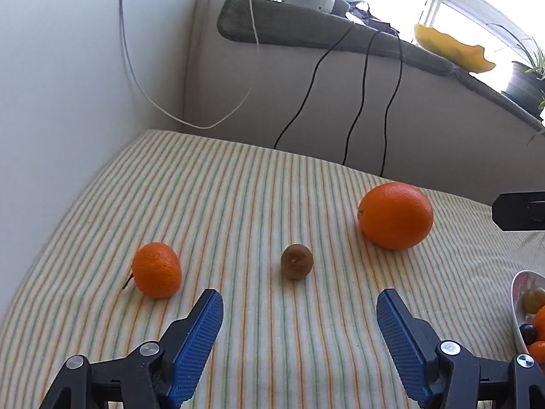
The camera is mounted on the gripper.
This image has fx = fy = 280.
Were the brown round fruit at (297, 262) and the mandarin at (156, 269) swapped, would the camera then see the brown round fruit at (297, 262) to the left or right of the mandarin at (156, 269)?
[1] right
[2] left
2

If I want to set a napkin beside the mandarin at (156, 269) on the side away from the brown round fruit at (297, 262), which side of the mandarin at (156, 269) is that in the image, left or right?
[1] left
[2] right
1

